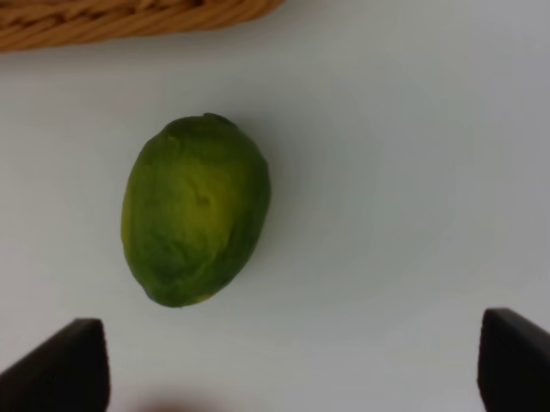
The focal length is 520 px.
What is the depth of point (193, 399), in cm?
26.9
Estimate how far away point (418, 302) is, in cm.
26.6
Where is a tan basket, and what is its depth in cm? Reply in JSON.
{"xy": [31, 23], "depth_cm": 21.0}
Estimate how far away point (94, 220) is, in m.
0.277
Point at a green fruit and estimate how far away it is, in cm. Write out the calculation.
Position in the image: (195, 205)
Opposite edges: (163, 304), (222, 117)
Span in the image = sqrt((222 - 163)**2 + (304 - 117)**2) = 196 px
Physical span ~ 8.7 cm
Distance = focal length * physical span / span in the image = 520 * 8.7 / 196 = 23.1 cm
